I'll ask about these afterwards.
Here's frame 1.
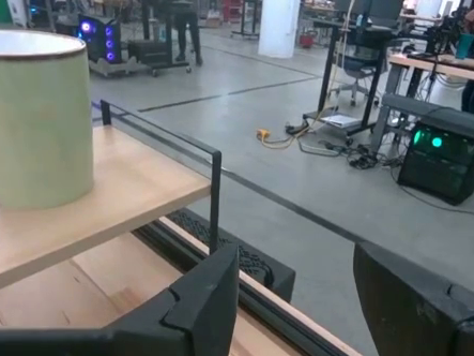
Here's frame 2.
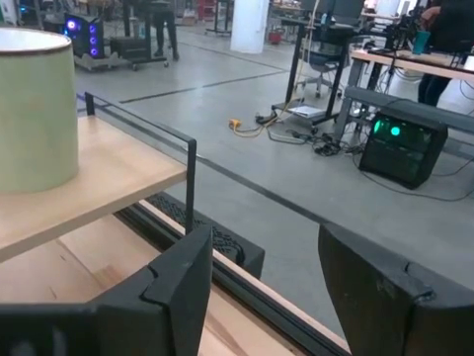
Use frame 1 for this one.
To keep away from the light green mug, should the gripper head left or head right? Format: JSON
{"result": "right"}

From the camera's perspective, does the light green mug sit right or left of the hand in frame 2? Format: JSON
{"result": "left"}

